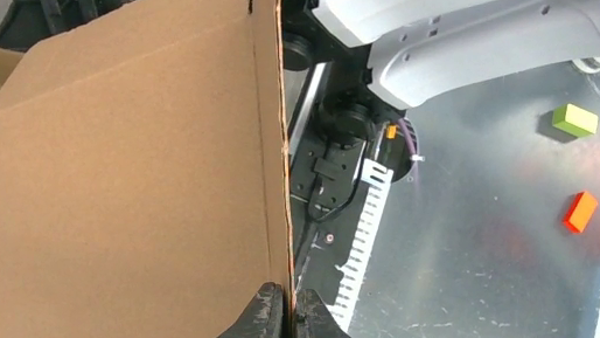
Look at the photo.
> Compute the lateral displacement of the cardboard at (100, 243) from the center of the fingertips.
0.077 m to the left, more or less.
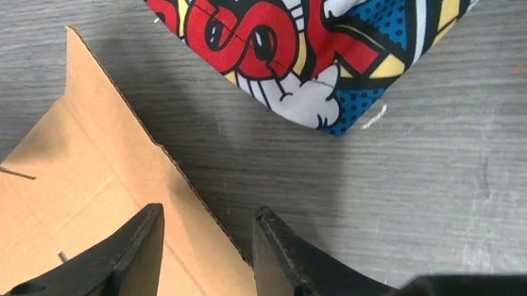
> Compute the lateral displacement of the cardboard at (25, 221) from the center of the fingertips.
0.106 m to the left, more or less.
